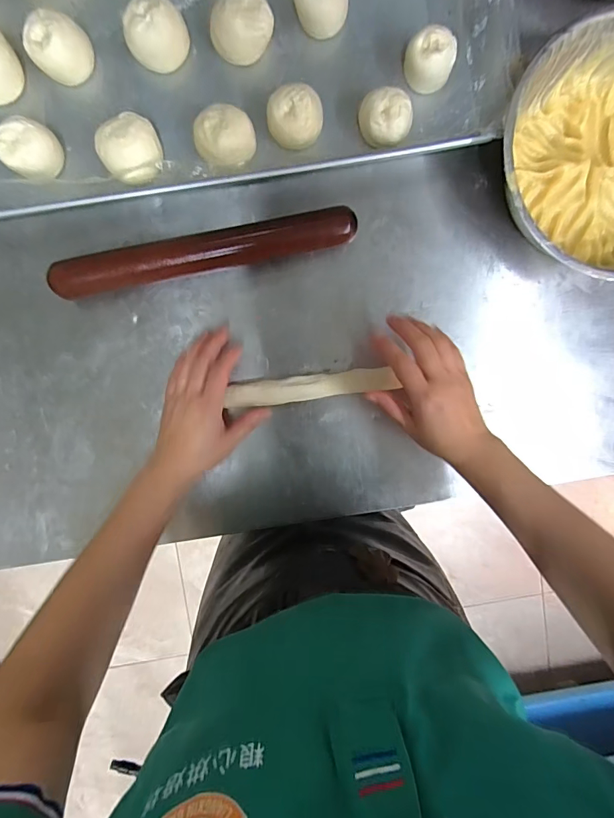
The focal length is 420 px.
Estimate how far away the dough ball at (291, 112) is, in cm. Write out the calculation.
Endpoints: (295, 83), (295, 150)
Actual span ≈ 7.2 cm
Span in the image = 150 − 83 = 67 px
Depth = focal length × actual span ÷ span in the image = 420 × 7.2 ÷ 67 = 45.1 cm
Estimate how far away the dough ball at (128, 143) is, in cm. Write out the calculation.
Endpoints: (128, 111), (128, 184)
Actual span ≈ 7.6 cm
Span in the image = 184 − 111 = 73 px
Depth = focal length × actual span ÷ span in the image = 420 × 7.6 ÷ 73 = 43.7 cm
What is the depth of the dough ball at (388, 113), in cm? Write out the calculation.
Endpoints: (385, 86), (385, 148)
Actual span ≈ 6.6 cm
Span in the image = 148 − 86 = 62 px
Depth = focal length × actual span ÷ span in the image = 420 × 6.6 ÷ 62 = 44.7 cm
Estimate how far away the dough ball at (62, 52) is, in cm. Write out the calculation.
Endpoints: (27, 15), (90, 77)
Actual span ≈ 8.9 cm
Span in the image = √((90 − 27)² + (77 − 15)²) = 88 px
Depth = focal length × actual span ÷ span in the image = 420 × 8.9 ÷ 88 = 42.5 cm
